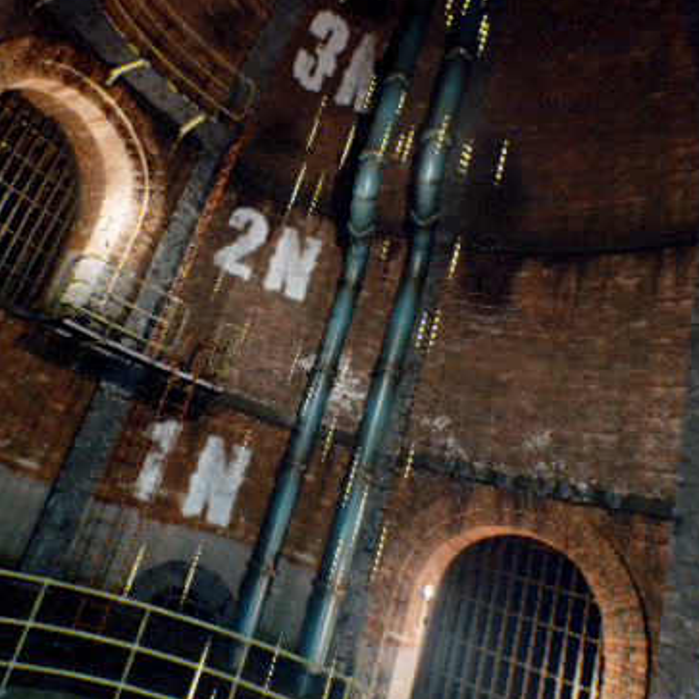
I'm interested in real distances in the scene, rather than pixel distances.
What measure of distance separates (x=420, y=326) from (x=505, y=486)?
367cm

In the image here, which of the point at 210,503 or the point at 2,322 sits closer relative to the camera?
the point at 2,322

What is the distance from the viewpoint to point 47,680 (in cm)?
792

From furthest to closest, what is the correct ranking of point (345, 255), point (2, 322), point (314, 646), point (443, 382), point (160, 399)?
point (345, 255) → point (443, 382) → point (160, 399) → point (314, 646) → point (2, 322)

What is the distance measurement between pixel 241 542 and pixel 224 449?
71.3 inches

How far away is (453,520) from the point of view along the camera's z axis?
477 inches

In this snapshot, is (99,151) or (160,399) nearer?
(160,399)

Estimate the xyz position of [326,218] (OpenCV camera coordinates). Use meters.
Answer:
(-0.60, -3.14, 14.37)

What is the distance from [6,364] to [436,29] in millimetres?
12068

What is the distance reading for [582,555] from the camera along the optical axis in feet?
35.9

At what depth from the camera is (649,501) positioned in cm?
1048

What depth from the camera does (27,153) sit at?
508 inches

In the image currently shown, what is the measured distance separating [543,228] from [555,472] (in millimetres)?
5333

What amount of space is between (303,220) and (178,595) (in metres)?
8.33

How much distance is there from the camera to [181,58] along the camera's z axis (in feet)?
38.0

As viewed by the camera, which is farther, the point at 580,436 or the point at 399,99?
the point at 399,99

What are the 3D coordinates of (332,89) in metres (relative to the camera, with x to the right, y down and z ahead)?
(-0.47, -6.36, 14.59)

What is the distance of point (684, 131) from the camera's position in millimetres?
12537

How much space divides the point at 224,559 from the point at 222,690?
2.39 m

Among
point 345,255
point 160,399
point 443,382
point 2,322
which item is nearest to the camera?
point 2,322

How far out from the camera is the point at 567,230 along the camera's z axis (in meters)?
13.5

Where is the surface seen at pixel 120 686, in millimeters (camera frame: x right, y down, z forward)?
(-3009, 4336, 8050)

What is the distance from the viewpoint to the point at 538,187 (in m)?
14.1
